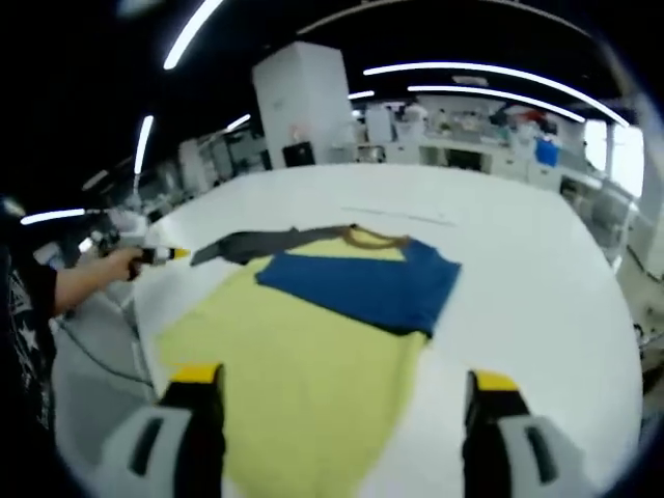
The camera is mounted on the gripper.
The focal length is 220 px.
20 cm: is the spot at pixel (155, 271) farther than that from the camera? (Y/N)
Y.

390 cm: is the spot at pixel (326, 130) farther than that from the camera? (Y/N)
N.

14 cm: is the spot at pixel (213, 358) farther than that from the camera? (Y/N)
Y.

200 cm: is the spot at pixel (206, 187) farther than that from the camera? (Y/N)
Y.

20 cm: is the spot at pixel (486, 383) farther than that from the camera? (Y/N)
N.

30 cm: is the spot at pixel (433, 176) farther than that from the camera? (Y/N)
Y.

